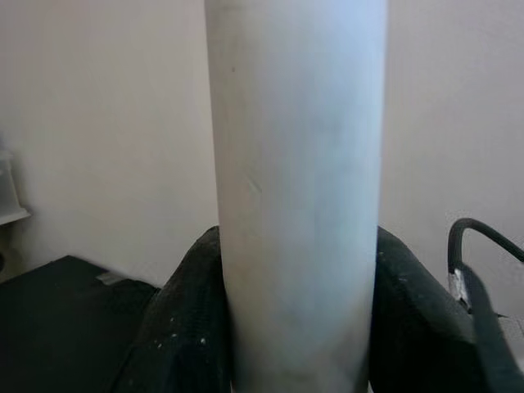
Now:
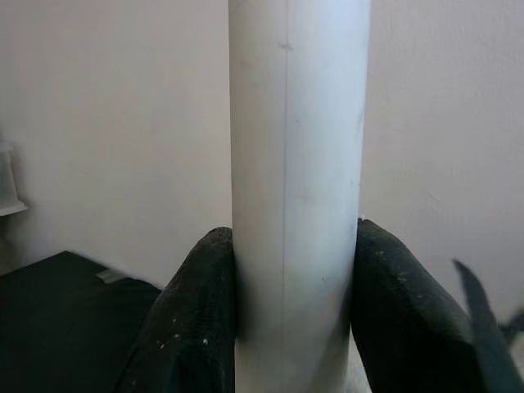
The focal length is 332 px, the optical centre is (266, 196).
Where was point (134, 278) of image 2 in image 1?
[134, 279]
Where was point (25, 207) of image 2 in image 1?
[28, 214]
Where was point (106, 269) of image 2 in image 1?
[106, 272]
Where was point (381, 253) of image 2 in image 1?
on the gripper
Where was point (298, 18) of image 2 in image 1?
out of view
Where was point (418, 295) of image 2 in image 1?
on the gripper
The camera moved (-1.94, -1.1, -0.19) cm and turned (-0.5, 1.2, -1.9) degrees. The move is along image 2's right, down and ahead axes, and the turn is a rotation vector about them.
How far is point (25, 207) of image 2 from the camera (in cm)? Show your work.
Same point in image 1: (28, 214)
Lens distortion: small
Without the rotation = (28, 214) rotated by (0.5, -1.2, 1.9) degrees = (17, 203)
Disparity in x = 17 - 25 = -8 px, too small to triangulate
Estimated depth ≈ 77.7 cm
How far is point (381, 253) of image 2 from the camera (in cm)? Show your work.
Same point in image 1: it moves with the camera, so can't triangulate
Estimated depth ≈ 7.2 cm
